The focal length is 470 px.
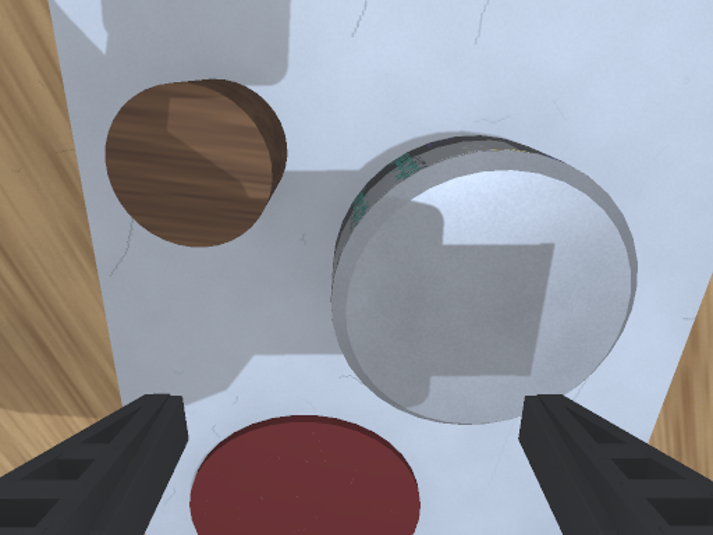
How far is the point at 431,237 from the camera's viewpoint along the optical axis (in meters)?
0.12

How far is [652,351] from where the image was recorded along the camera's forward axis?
176 millimetres

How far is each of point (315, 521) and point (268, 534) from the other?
0.02 m

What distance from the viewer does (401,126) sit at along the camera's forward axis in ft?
0.47

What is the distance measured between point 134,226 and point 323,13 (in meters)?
0.09

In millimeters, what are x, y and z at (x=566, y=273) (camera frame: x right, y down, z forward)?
(55, 2, 124)

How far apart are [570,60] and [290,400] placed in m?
0.15

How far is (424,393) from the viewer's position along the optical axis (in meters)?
0.14

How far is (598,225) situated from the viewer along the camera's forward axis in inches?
4.66

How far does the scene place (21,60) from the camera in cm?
13.3

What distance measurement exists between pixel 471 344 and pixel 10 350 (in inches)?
6.37

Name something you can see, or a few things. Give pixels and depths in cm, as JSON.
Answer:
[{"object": "can", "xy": [479, 279], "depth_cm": 12.4}, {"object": "coaster", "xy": [305, 482], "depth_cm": 19.3}, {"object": "cylinder", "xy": [195, 160], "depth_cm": 11.2}]

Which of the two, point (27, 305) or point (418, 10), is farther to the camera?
point (27, 305)

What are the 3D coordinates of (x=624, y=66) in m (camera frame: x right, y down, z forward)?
(0.078, -0.058, 0.137)

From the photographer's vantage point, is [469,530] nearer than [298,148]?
No

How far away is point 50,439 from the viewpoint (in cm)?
18.6

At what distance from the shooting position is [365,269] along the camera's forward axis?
122 millimetres

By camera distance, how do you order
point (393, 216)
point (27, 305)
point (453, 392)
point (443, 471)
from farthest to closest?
1. point (443, 471)
2. point (27, 305)
3. point (453, 392)
4. point (393, 216)
